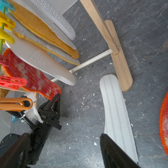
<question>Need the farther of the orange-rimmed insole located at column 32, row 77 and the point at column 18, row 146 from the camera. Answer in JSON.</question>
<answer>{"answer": "orange-rimmed insole located at column 32, row 77"}</answer>
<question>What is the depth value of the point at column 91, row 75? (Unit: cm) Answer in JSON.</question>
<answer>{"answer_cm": 33.6}</answer>
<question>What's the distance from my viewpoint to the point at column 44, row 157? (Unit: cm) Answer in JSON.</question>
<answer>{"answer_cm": 37.4}</answer>
